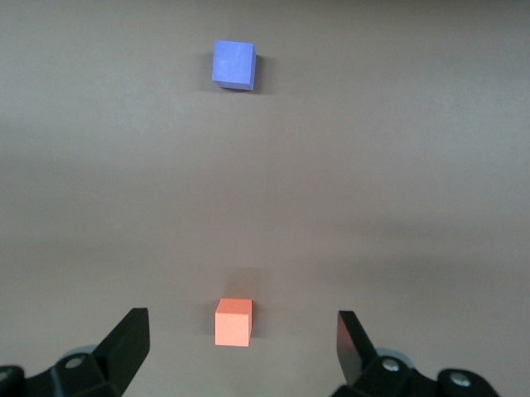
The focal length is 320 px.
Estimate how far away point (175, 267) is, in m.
0.616
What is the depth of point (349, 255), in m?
0.599
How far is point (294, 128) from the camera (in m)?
0.563
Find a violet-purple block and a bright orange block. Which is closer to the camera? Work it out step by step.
Violet-purple block: pixel (233, 64), depth ≈ 49.2 cm
Bright orange block: pixel (233, 322), depth ≈ 57.0 cm
Comparison: 49.2 < 57.0
Closer: violet-purple block
